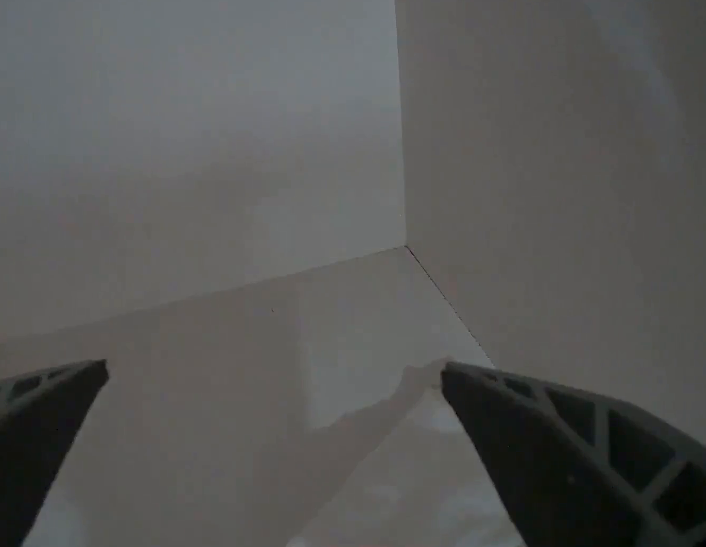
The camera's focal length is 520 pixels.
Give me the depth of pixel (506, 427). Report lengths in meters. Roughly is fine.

It's 0.09 m away.

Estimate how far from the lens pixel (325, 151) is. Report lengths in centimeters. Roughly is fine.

Looks like 48 cm.

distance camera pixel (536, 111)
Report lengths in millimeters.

Its depth is about 294 mm.

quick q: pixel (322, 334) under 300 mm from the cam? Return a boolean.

False

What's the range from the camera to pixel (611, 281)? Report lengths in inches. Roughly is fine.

I'd estimate 11 in.

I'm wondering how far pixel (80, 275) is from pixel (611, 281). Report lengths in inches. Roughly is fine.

About 18 in apart.

